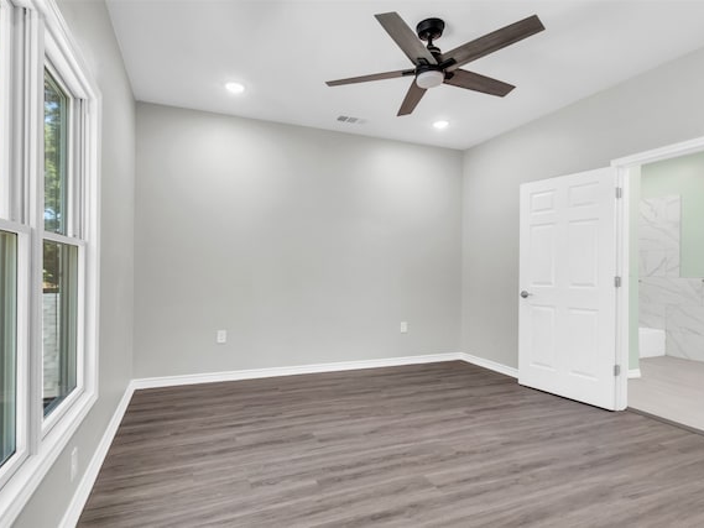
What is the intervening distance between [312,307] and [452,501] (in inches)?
106

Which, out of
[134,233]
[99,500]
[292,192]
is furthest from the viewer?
[292,192]

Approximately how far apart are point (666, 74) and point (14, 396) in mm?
4429

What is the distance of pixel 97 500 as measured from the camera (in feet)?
6.34

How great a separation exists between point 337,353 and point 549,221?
263cm

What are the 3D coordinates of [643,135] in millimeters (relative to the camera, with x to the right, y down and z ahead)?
(2368, -1044, 3267)

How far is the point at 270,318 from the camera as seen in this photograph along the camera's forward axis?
4231mm

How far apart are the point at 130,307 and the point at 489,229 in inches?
157

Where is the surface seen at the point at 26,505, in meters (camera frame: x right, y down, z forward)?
(-1.03, 0.76, 1.22)

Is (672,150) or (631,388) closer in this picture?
(672,150)

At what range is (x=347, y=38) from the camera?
2766 millimetres

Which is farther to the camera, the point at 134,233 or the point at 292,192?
the point at 292,192

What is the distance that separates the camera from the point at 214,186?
402cm

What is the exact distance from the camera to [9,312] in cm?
125

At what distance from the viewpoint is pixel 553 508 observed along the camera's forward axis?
198 cm

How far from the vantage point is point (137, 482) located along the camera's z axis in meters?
2.11

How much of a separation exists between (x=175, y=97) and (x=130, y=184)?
0.94m

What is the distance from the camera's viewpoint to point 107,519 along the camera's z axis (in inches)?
70.5

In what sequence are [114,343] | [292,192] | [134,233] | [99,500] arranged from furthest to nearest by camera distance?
[292,192]
[134,233]
[114,343]
[99,500]

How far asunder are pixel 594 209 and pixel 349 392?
2769 mm

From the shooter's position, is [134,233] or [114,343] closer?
[114,343]

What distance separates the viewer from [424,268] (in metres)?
5.03

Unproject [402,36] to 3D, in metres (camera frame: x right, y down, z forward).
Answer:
(0.27, -1.21, 2.10)
